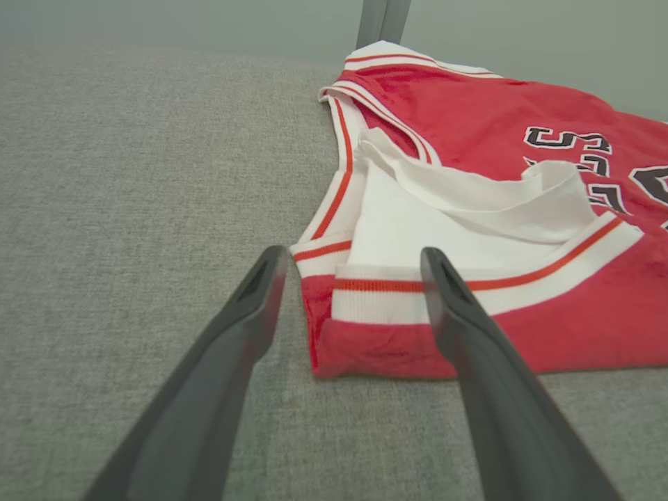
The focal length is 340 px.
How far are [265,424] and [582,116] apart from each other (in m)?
0.32

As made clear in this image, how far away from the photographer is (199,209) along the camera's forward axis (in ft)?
0.52

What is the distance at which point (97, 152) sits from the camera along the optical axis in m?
0.17

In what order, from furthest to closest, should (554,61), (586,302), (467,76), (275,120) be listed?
(554,61), (467,76), (275,120), (586,302)

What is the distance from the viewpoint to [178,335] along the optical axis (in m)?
0.12

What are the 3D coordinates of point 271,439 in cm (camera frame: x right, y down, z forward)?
(-1.9, 5.9, 10.7)

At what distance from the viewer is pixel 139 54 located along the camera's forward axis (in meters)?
0.26

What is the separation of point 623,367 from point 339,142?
0.581ft

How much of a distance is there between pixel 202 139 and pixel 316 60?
1.575 ft

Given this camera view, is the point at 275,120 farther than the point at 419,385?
Yes

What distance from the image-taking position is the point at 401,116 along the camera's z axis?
22.4 cm

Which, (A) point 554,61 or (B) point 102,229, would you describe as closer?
(B) point 102,229

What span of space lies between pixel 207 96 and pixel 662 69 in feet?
3.09

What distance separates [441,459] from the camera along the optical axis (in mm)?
110

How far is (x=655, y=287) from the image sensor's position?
6.01 inches

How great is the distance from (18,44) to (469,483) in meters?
0.40

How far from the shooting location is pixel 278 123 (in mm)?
212

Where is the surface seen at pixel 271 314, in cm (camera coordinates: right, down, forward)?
(-1.6, 1.7, 8.9)

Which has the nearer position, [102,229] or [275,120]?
[102,229]

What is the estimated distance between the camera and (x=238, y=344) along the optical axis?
2.97 inches

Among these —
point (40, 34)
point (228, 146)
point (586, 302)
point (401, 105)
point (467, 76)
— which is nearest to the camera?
point (586, 302)

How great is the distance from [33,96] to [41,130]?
0.149 feet

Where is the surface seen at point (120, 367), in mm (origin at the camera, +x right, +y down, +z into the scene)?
(-71, 39, 114)
